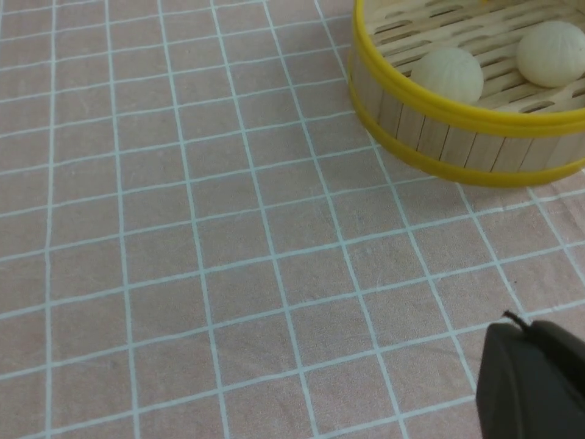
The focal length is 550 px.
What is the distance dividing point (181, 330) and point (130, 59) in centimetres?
26.5

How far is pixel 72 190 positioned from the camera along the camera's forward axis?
0.40 meters

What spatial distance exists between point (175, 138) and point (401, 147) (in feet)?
0.57

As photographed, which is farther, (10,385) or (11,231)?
(11,231)

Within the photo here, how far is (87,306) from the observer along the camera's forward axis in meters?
0.35

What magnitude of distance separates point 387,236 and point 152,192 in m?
0.17

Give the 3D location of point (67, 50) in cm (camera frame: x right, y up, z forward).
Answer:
(-19.7, 14.8, 49.3)

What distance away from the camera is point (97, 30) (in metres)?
0.51

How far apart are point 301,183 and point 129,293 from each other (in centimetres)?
14.3

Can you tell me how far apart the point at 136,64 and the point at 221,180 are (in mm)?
153

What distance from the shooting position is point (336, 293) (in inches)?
13.90

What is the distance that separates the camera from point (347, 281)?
14.11 inches

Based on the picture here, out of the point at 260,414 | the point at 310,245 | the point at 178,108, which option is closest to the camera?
the point at 260,414

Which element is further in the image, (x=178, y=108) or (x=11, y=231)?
(x=178, y=108)

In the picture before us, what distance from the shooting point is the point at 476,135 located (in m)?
0.36

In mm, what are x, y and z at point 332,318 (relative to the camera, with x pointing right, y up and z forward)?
(25, -62, 343)

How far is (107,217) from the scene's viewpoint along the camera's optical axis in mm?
388

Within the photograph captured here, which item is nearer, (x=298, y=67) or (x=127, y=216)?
(x=127, y=216)

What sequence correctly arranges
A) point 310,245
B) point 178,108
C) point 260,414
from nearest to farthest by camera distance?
point 260,414 < point 310,245 < point 178,108

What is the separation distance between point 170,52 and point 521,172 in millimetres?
312

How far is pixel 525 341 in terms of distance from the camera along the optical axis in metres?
0.10

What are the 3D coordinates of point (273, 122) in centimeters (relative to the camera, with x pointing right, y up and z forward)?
(-1.5, 7.8, 44.3)

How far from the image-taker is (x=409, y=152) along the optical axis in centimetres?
40.2
